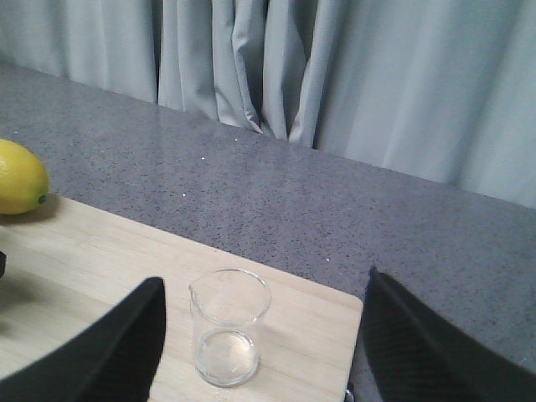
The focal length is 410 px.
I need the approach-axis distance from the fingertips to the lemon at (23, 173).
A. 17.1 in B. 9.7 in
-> B
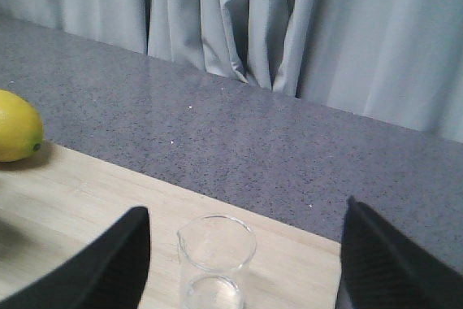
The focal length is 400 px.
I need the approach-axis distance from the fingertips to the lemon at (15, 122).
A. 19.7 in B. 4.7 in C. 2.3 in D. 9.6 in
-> D
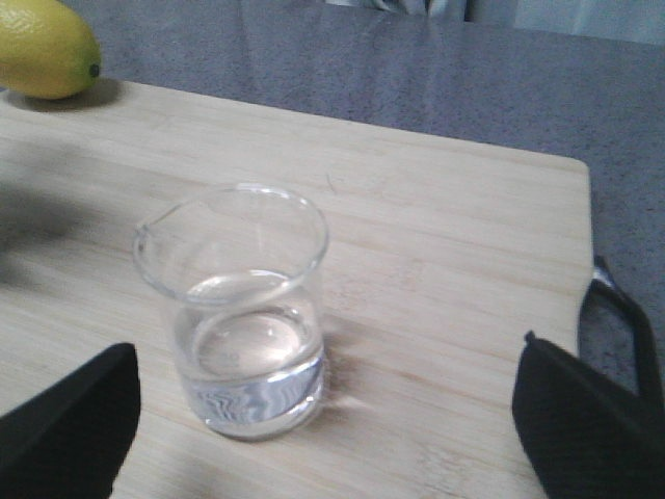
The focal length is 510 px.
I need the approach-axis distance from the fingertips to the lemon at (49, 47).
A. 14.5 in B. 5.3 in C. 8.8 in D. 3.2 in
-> C
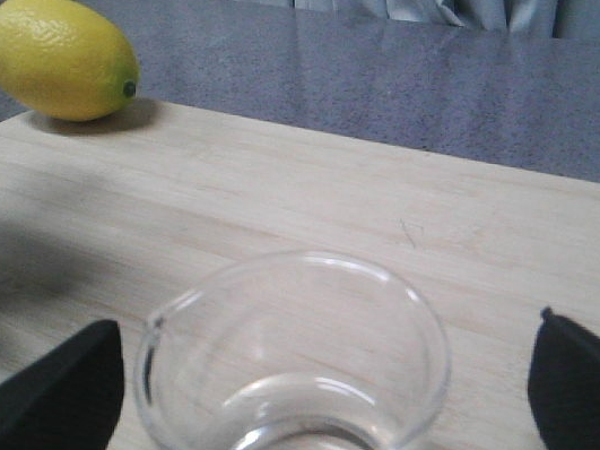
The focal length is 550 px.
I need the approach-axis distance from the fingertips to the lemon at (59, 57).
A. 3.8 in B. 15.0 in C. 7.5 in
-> C
